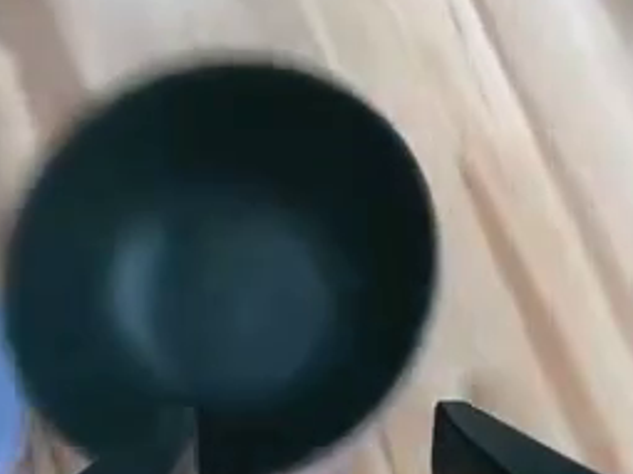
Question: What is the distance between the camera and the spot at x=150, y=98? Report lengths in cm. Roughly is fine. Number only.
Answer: 33

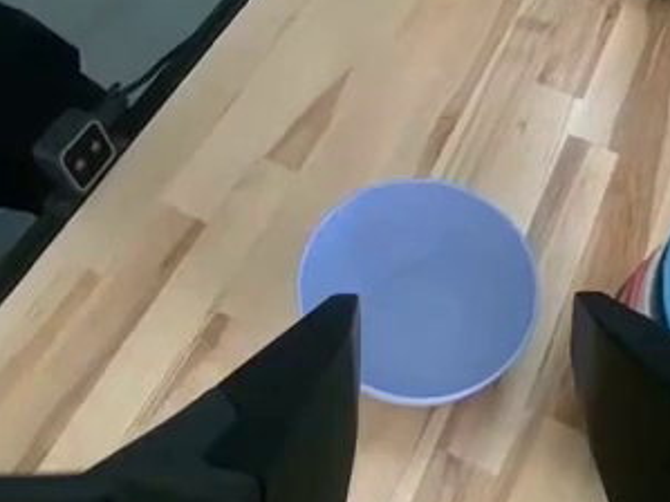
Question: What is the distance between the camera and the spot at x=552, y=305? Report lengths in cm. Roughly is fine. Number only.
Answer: 51

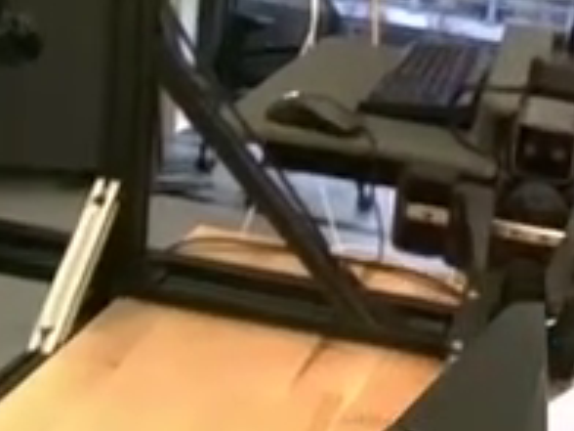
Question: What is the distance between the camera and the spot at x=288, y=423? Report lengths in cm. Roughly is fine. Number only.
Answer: 73

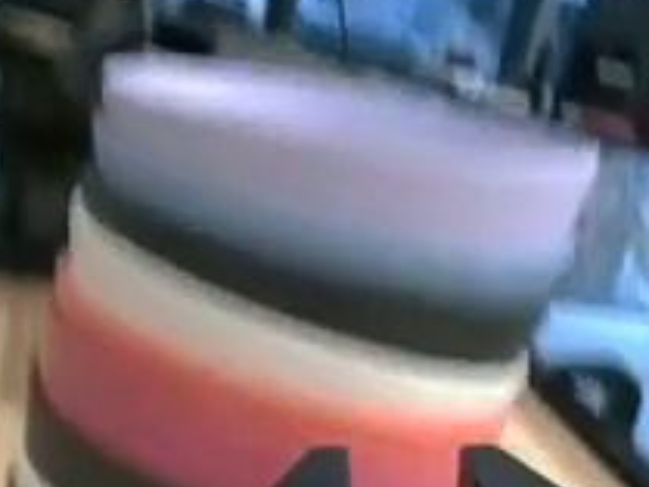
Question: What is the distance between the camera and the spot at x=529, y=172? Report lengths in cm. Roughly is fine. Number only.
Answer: 25

